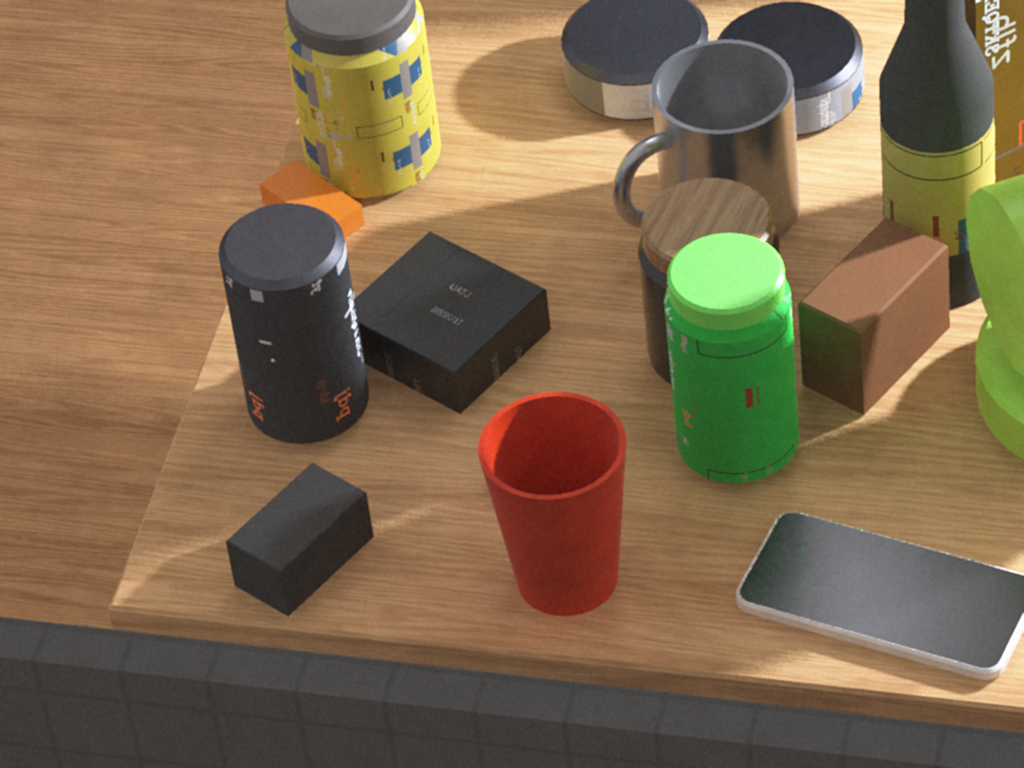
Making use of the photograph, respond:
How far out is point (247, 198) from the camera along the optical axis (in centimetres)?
370.6

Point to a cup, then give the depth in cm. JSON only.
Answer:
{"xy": [558, 497], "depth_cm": 207.6}

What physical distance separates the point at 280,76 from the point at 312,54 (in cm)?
150.6

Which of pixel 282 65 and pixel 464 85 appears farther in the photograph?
pixel 282 65

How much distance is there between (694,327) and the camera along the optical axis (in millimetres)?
2132

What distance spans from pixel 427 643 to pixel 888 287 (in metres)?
0.308

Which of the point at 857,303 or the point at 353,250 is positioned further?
the point at 353,250

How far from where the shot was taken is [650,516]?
7.208 ft

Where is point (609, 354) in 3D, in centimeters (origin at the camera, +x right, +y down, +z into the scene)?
(5.3, -1.6, 228.3)

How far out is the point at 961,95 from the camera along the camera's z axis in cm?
218.3

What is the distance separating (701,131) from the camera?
2270 millimetres

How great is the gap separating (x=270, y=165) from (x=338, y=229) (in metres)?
1.548

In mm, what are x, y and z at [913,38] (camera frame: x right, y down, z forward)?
(207, -178, 2172)

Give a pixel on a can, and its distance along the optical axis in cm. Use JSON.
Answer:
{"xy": [294, 322], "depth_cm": 218.7}

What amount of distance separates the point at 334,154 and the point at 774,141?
254 millimetres

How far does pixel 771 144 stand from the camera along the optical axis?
7.495 feet

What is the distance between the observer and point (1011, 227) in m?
2.112

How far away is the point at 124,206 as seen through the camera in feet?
12.183

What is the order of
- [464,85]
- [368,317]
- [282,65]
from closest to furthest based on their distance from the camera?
[368,317], [464,85], [282,65]
